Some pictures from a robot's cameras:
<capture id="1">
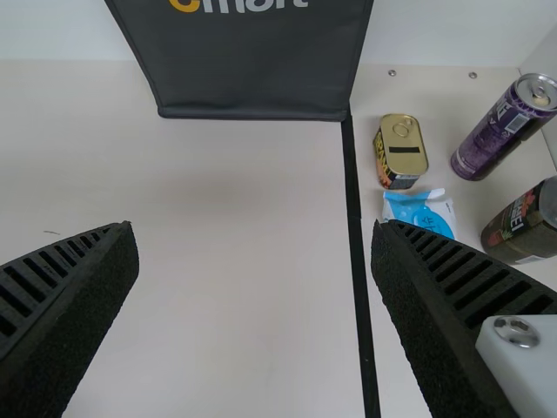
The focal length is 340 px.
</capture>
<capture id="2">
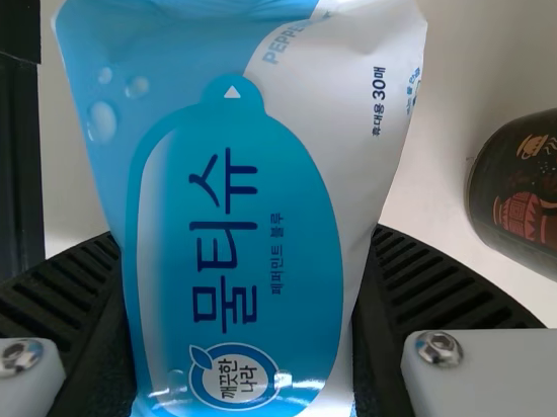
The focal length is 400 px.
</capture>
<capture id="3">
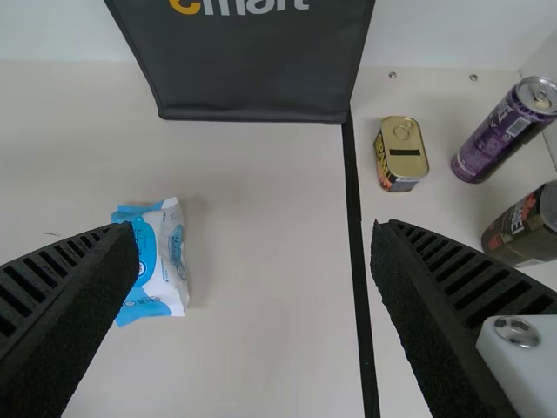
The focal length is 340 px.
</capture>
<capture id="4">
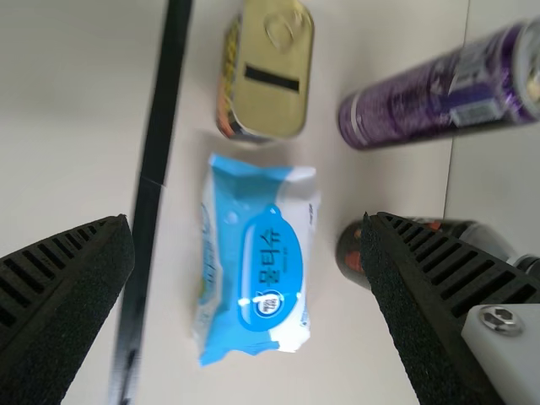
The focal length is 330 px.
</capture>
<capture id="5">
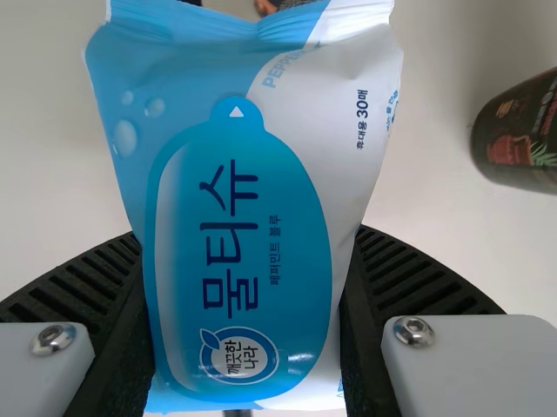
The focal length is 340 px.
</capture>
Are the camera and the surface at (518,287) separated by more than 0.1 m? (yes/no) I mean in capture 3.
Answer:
No
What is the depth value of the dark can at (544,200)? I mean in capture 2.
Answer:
0.121 m
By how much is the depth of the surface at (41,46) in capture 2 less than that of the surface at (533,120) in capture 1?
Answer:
0.253 m
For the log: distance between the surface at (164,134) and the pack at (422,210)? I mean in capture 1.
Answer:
0.388 m
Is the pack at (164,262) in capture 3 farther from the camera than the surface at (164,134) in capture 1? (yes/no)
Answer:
No
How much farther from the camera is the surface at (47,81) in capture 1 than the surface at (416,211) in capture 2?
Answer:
0.407 m
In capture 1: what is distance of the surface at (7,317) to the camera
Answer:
0.069 m
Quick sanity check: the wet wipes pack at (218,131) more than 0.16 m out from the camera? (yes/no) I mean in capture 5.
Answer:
No
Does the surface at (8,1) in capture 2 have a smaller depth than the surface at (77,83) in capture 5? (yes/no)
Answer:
Yes
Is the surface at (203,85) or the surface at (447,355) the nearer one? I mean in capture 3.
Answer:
The surface at (447,355)
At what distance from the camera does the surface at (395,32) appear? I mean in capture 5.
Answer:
0.205 m
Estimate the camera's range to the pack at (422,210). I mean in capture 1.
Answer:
0.422 m
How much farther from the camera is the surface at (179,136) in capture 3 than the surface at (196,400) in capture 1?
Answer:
0.148 m
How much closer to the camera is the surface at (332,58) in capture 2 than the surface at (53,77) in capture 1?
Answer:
0.496 m
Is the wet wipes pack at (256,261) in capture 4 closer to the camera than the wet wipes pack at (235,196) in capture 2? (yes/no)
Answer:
No
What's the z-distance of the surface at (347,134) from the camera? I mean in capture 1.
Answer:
0.532 m
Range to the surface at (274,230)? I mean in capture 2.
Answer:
0.078 m
